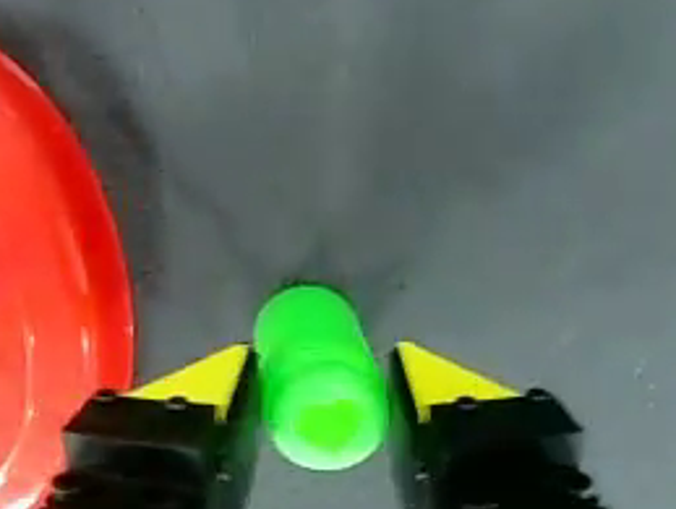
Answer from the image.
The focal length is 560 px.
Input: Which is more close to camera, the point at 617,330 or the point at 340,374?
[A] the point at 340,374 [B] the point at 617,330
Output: A
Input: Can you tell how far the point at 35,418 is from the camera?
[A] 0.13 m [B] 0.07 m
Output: A
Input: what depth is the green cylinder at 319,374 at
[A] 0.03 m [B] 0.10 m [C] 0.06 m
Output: B
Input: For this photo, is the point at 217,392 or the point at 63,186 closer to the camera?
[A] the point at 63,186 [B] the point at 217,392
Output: B
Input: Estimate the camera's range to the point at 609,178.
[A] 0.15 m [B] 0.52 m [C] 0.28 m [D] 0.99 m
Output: A
